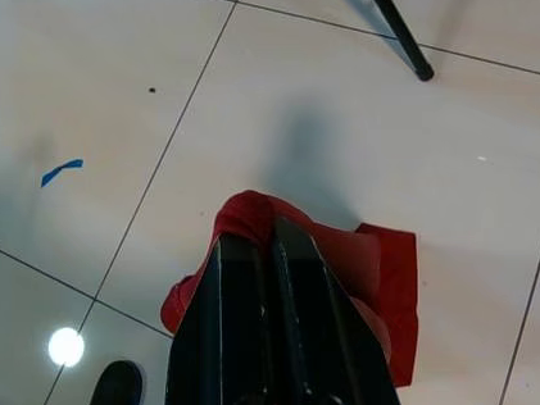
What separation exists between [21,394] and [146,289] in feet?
0.815

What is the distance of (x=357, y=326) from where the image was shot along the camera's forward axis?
0.078m

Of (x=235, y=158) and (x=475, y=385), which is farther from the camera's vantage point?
(x=235, y=158)

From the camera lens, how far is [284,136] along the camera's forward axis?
80.9 centimetres

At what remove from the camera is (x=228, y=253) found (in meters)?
0.088

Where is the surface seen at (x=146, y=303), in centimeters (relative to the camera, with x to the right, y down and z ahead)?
(-18.7, 15.2, 77.7)

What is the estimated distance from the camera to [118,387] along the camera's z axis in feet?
2.377

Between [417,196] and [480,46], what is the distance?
0.254 metres

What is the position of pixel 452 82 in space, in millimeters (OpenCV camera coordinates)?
(269, -179, 786)

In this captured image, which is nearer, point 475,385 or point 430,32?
point 475,385

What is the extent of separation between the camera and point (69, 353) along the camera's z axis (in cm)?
77.3

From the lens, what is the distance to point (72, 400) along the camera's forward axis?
0.753m

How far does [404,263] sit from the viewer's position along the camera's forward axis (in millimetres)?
723

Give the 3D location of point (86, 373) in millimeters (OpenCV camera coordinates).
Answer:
(-273, 254, 761)

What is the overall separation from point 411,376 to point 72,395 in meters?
0.477

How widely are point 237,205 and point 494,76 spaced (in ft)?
2.553

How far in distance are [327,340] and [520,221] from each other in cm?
72.6

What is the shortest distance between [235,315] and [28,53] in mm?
1008

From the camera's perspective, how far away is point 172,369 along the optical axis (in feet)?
0.244

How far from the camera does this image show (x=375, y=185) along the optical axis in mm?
767

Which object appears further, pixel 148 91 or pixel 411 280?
pixel 148 91
